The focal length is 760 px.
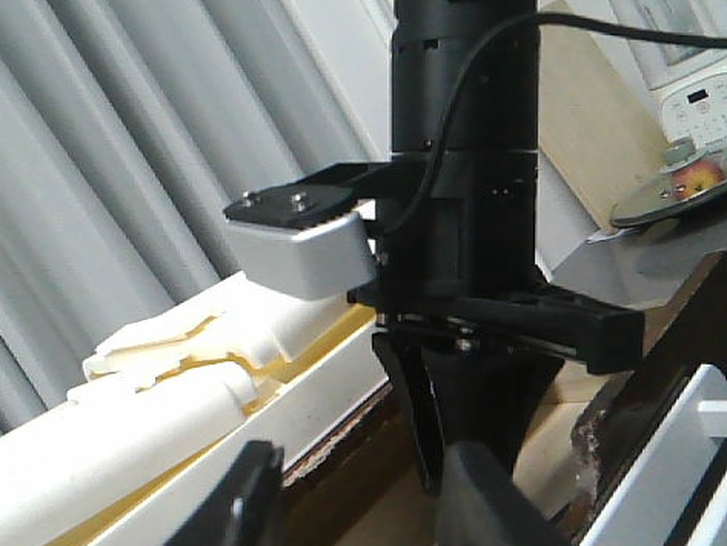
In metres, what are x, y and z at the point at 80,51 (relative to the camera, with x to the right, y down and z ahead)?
(-0.324, -0.254, 0.875)

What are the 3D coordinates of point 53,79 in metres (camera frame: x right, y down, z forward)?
(-0.334, -0.208, 0.821)

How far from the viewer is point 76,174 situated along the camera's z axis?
0.799m

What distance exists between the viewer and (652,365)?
0.947 ft

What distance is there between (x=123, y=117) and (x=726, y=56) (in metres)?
0.850

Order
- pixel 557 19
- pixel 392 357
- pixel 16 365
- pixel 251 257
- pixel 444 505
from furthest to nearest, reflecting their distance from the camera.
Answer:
pixel 16 365 → pixel 392 357 → pixel 557 19 → pixel 251 257 → pixel 444 505

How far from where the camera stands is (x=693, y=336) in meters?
0.310

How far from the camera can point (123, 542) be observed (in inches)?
10.95

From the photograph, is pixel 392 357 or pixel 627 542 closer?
pixel 627 542

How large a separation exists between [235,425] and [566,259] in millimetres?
961

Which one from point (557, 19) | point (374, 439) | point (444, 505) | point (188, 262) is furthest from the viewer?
point (188, 262)

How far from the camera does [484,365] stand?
263 millimetres

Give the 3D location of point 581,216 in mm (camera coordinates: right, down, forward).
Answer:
(356, -93, 1241)

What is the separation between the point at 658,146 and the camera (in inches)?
53.63

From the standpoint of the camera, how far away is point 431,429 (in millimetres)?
298

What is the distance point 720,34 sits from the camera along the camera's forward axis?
1156mm

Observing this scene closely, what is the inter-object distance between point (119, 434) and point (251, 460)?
0.683ft

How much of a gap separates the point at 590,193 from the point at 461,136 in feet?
3.440

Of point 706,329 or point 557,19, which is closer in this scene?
point 557,19

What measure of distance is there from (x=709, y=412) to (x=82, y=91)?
0.734 meters

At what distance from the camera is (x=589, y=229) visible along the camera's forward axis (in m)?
1.246

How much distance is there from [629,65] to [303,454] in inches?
48.16

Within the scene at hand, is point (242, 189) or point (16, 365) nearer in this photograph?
point (16, 365)
